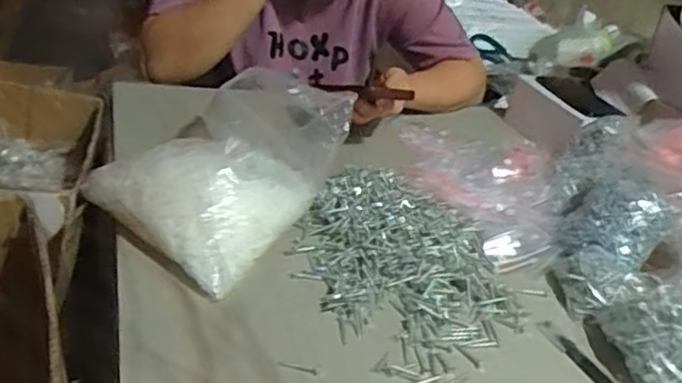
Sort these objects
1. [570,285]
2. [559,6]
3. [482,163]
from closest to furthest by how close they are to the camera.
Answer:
[570,285] < [482,163] < [559,6]

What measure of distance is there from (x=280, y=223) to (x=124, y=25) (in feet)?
1.78

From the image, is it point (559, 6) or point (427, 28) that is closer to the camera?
point (427, 28)

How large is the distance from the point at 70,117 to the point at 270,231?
0.33m

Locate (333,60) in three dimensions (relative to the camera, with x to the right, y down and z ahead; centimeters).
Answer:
(-1.1, -20.3, 104.7)

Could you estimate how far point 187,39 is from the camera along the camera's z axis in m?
1.01

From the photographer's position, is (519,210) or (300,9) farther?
(300,9)

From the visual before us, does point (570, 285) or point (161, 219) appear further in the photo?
point (570, 285)

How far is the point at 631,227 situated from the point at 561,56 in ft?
1.92

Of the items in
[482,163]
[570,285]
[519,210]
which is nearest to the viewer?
[570,285]

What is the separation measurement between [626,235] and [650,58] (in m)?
0.46

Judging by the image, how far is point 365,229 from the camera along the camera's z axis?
26.89 inches

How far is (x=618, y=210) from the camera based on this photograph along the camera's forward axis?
72.8 cm

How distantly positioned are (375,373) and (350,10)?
2.047 ft

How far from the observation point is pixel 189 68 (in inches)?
41.96

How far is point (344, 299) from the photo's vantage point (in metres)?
0.61

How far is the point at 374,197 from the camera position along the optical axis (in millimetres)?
733

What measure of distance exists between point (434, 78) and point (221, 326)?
0.60m

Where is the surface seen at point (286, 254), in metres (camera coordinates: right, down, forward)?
(-0.053, 0.061, 0.657)

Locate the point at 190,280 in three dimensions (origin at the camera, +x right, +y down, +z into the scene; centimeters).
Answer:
(-13.1, 7.8, 58.7)

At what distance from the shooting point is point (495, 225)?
767mm

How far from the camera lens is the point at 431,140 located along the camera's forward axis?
3.101 ft

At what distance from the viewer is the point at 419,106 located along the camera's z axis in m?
1.02
